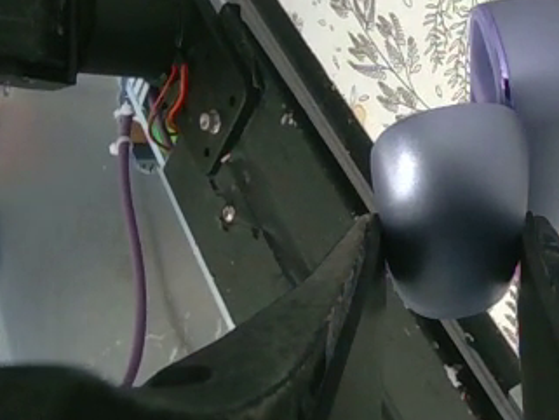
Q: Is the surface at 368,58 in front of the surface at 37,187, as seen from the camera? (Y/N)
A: Y
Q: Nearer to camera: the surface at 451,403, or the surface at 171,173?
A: the surface at 451,403
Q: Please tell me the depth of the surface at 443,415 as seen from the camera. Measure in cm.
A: ~32 centimeters
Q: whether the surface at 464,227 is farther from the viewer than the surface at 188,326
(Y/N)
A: N
